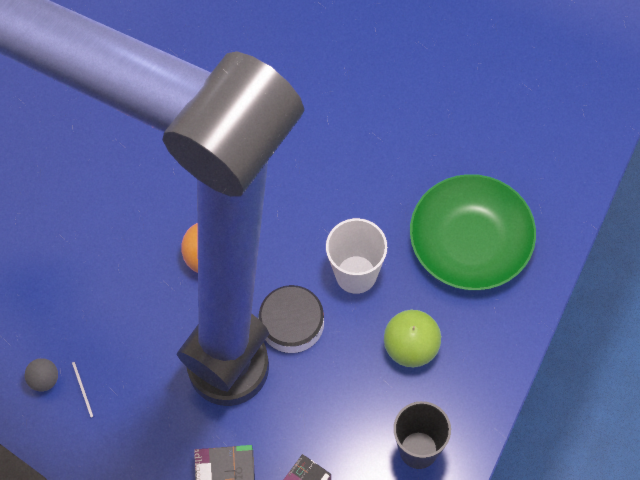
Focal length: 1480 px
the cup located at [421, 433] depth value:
1.89 m
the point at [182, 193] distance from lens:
2.04 m
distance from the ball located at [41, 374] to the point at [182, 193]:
0.32 m
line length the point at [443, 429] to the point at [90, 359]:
0.47 m
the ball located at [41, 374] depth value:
1.89 m
